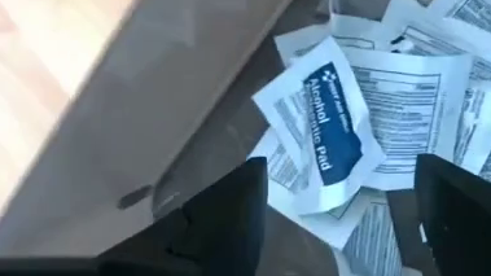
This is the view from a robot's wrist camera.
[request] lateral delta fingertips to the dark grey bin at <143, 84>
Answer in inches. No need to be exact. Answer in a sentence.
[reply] It's 3 in to the left.
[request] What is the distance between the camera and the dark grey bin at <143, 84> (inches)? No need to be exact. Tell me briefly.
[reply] 7 in.
